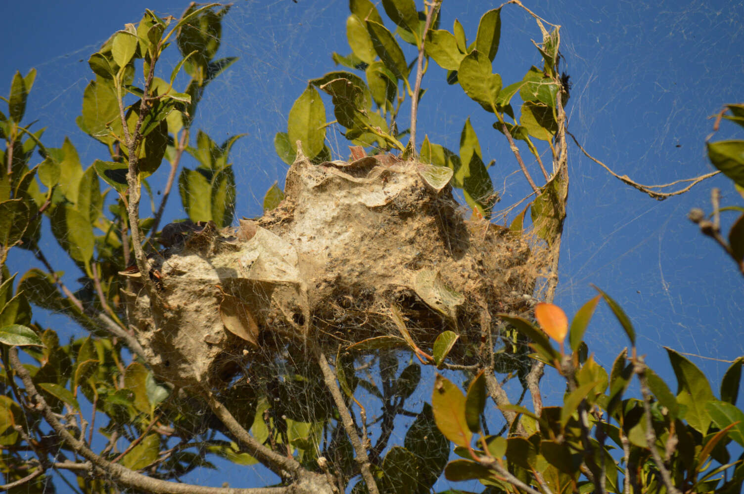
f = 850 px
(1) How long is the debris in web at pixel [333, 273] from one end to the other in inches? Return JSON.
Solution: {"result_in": 10.6}
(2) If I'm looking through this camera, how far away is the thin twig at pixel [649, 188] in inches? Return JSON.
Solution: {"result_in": 19.5}
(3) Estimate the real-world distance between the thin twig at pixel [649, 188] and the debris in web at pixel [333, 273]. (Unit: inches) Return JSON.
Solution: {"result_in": 7.9}
